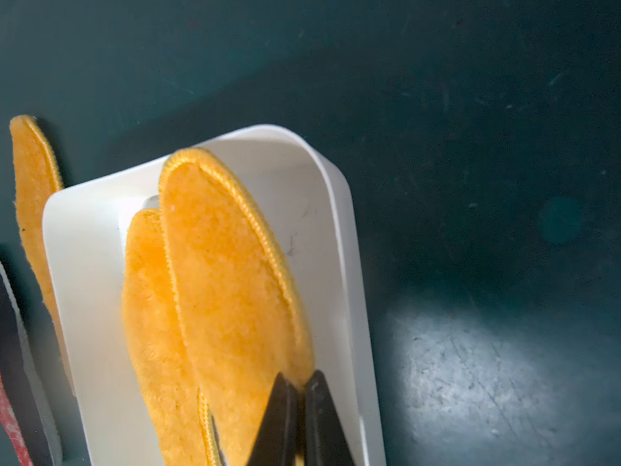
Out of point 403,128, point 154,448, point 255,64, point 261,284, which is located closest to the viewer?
point 261,284

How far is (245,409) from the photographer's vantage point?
110mm

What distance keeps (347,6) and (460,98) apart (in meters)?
0.059

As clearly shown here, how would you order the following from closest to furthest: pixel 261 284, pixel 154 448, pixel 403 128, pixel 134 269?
pixel 261 284 → pixel 403 128 → pixel 134 269 → pixel 154 448

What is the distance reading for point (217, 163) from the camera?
0.107m

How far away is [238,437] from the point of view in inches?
4.55

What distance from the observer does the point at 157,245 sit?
0.168m

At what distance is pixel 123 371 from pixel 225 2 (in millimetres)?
219

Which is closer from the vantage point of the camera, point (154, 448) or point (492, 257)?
point (492, 257)

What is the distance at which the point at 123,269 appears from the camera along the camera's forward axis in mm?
191

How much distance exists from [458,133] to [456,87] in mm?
16

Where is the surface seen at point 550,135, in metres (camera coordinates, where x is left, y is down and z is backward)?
(-0.080, -0.031, -0.102)

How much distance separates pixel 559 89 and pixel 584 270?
0.187 ft

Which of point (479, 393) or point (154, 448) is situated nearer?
point (479, 393)

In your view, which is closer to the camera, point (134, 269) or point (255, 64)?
point (255, 64)

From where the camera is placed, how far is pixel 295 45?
0.132 meters

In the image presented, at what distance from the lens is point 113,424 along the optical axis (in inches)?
7.05

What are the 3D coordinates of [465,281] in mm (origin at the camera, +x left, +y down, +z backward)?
(-60, 18, -117)

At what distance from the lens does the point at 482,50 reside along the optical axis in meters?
0.106

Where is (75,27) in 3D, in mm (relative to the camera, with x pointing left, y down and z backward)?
(168, -137, -191)

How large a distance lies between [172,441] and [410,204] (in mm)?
197

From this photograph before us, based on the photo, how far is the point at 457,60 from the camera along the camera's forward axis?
10.9cm

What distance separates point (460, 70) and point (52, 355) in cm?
38.5
